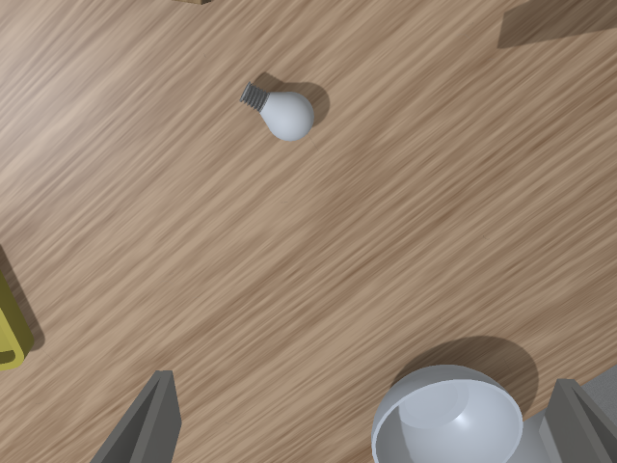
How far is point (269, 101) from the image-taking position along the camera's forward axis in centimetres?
31.0

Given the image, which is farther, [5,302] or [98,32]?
[5,302]

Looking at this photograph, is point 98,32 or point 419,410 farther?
point 419,410

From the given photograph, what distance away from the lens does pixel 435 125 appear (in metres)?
0.35

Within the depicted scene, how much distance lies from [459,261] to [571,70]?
0.493 ft

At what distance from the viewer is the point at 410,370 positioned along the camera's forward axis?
43.6cm

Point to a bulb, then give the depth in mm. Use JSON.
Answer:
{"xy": [281, 111], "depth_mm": 308}

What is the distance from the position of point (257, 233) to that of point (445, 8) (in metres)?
0.19

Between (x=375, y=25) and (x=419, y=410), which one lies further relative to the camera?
(x=419, y=410)

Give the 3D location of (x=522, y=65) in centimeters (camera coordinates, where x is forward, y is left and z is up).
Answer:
(33.5, -13.7, 10.7)

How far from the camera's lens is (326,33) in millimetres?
317

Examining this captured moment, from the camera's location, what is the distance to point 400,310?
40.9 centimetres

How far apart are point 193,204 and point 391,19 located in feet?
0.58

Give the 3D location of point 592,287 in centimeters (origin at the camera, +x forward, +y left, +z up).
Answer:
(41.5, -22.6, -4.5)

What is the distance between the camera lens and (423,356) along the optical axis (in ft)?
1.41

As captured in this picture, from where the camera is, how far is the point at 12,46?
307 mm

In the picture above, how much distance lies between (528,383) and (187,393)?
0.958 feet

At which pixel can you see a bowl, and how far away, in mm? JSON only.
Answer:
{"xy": [446, 419], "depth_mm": 457}

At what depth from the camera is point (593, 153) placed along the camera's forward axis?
365 mm
